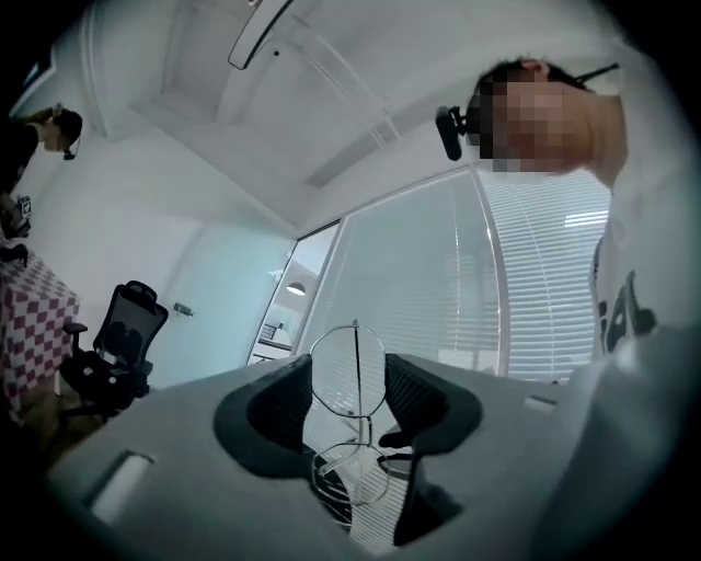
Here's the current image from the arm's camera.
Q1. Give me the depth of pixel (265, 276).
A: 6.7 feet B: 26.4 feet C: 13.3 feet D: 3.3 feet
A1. A

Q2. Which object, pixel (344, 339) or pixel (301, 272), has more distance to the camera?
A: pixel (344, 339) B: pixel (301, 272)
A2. B

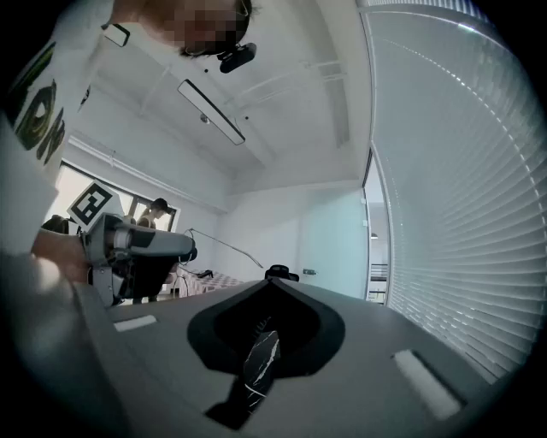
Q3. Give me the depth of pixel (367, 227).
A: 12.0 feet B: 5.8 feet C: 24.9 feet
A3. B

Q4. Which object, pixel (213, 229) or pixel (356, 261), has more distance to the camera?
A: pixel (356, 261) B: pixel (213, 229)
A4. B

